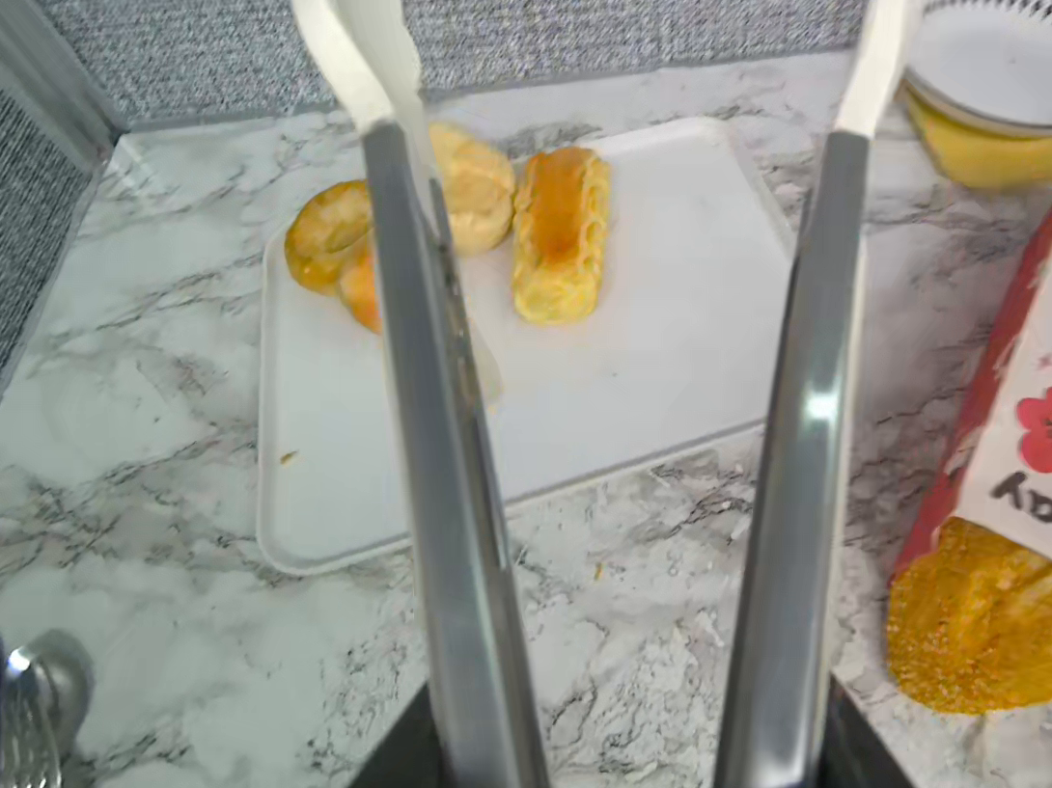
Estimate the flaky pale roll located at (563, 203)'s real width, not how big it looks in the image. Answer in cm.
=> About 6.0 cm, judging by the image.
